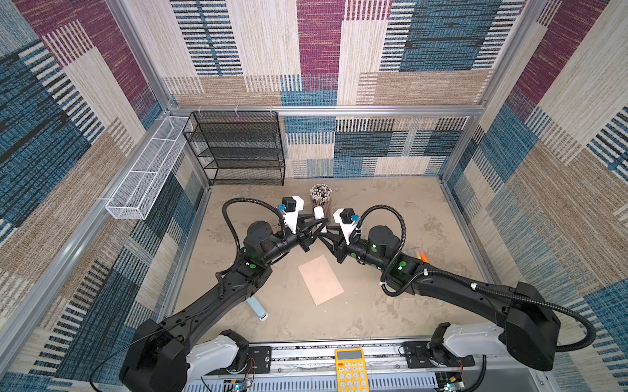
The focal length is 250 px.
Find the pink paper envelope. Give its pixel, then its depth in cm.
(319, 276), 91.3 cm
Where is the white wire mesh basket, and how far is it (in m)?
(164, 146), 0.872 m
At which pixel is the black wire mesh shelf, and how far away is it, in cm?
(232, 148), 111.4 cm
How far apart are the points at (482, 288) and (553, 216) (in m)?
0.42
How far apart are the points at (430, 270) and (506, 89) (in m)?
0.73
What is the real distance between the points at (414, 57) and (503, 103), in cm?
35.4
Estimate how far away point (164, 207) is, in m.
0.93
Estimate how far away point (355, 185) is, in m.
1.22
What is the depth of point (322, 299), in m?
0.86
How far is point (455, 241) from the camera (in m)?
1.00
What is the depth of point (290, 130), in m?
1.05
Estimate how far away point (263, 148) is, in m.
1.13
